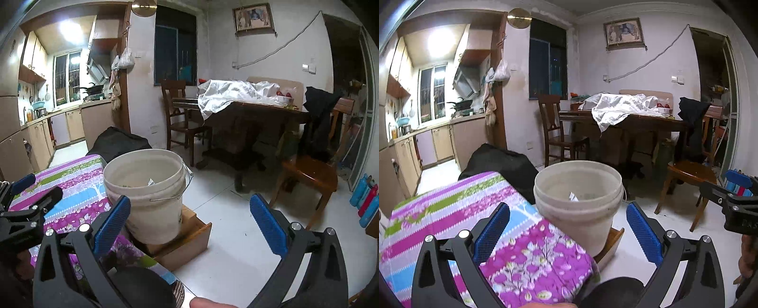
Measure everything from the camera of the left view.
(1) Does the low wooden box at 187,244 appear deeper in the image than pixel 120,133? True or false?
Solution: False.
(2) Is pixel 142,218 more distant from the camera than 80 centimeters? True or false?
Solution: False.
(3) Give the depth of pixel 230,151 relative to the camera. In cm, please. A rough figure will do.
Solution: 136 centimeters.
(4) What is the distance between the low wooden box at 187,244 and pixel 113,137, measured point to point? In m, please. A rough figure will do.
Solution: 1.37 meters.
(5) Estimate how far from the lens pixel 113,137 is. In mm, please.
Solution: 1435 millimeters.
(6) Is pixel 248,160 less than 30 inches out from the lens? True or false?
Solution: False.
